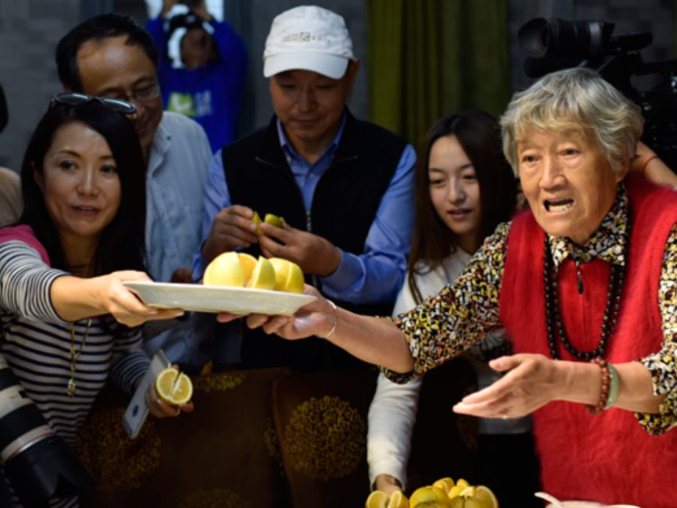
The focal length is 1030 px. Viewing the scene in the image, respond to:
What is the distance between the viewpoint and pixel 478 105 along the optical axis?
5053 mm

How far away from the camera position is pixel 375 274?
2586 millimetres

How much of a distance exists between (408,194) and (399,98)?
7.33 feet

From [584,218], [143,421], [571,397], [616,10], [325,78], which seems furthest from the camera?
[616,10]

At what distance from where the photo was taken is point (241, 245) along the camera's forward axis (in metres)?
2.40

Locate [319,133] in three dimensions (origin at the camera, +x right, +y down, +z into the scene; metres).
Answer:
(-0.05, -0.32, 2.73)

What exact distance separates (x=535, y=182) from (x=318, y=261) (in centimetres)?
69

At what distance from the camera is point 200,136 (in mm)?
2991

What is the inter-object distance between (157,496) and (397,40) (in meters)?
3.01

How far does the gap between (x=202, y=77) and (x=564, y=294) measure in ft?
10.5

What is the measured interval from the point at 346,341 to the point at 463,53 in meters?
3.36

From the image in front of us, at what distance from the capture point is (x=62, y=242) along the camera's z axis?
7.20 feet

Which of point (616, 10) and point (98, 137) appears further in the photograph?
point (616, 10)

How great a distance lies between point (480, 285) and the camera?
2054mm

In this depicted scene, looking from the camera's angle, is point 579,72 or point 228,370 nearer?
point 579,72

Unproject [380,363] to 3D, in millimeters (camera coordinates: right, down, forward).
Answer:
(82, 213, 1992)

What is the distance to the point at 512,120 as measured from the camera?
1.92m

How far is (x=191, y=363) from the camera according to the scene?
268 cm

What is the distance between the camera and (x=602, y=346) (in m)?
1.88

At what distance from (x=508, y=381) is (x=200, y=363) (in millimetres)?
1362

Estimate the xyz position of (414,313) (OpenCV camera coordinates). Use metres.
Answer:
(0.15, 0.12, 2.04)

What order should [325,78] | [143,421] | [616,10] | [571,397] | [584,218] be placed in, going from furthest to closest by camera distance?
[616,10], [325,78], [143,421], [584,218], [571,397]

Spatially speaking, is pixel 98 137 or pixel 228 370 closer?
pixel 98 137
